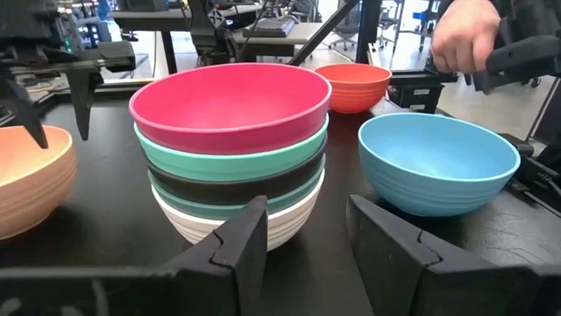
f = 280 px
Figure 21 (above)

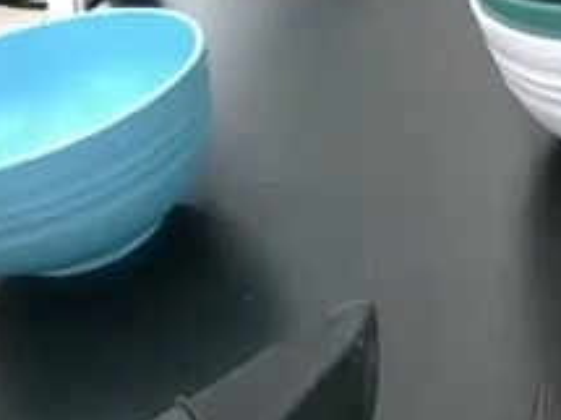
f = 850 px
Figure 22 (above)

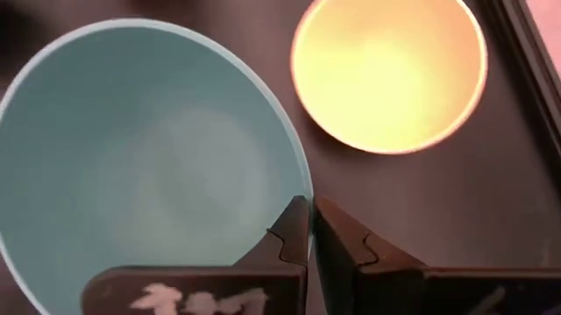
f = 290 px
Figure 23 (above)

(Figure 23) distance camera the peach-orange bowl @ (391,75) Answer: Roughly 11.3 in from the viewpoint.
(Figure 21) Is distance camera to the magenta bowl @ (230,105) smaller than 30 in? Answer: yes
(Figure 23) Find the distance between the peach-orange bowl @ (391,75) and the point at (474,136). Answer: approx 4.3 in
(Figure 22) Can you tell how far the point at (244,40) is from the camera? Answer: Depth: 23.3 in.
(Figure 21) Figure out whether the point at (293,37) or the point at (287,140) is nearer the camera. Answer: It's the point at (287,140).
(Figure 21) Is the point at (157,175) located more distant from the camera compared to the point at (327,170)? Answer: no
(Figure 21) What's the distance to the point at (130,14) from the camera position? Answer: Roughly 42.4 in from the viewpoint.
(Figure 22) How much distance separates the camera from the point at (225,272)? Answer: Close to 14.5 in.
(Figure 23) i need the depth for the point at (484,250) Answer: 11.0 in, roughly.
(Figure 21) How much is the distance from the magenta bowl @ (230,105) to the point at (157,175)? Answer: Around 4.8 in.
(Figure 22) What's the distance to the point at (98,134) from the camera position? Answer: It's 12.9 in away.
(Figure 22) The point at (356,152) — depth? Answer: Approximately 16.5 in.
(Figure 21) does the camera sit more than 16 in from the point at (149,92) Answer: no
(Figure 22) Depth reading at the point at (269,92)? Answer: The camera is 19.9 in from the point at (269,92).
